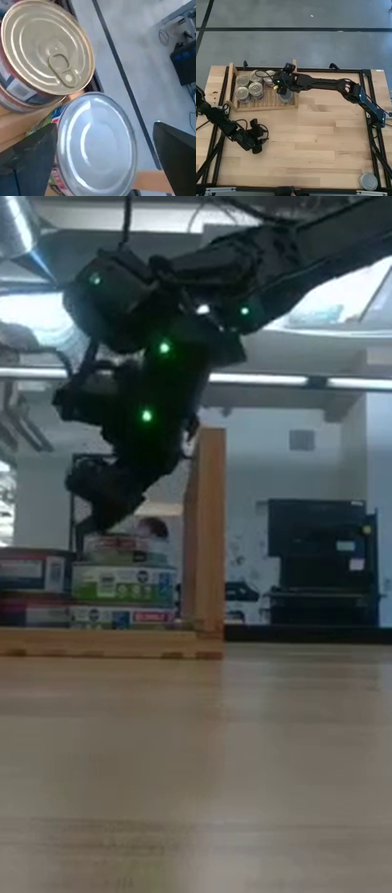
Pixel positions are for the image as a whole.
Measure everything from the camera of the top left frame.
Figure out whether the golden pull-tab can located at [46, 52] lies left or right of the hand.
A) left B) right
A
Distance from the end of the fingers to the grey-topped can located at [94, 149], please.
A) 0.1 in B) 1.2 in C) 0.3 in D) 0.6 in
B
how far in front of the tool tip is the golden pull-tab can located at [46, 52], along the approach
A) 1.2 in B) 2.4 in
B
